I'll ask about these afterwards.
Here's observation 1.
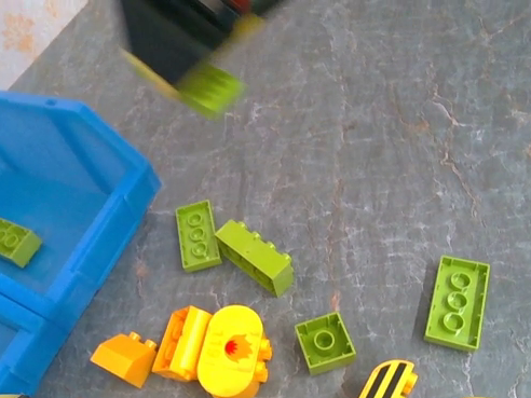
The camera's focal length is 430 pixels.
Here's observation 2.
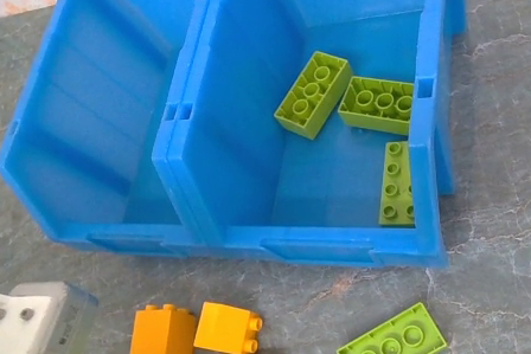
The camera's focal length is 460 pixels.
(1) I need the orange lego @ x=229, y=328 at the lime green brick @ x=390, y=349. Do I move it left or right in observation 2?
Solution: Right
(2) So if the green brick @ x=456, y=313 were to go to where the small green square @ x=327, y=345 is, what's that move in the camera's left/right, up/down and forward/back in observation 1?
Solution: 85 millimetres to the left, 23 millimetres down, 10 millimetres forward
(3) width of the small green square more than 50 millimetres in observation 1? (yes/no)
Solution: No
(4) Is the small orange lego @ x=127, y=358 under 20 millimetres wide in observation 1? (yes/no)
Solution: No
